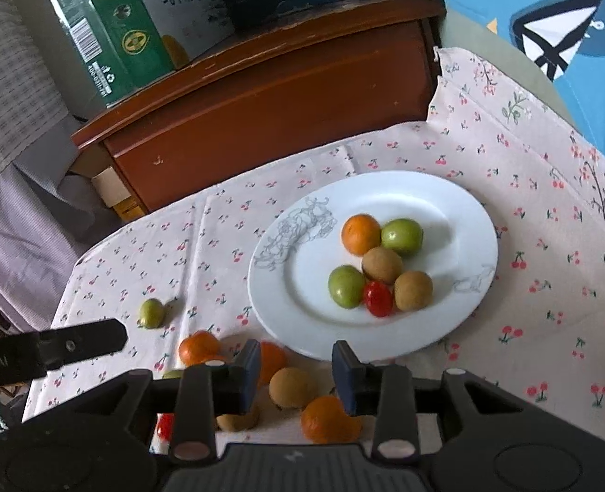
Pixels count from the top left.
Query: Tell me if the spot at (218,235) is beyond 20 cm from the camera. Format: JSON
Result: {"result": true}
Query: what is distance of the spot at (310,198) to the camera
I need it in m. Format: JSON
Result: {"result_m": 0.355}
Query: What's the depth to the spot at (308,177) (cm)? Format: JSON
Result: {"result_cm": 40.9}
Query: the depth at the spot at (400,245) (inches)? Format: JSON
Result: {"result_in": 10.1}
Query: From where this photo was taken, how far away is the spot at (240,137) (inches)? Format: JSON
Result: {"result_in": 16.9}
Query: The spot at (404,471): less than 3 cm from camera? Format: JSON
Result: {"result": false}
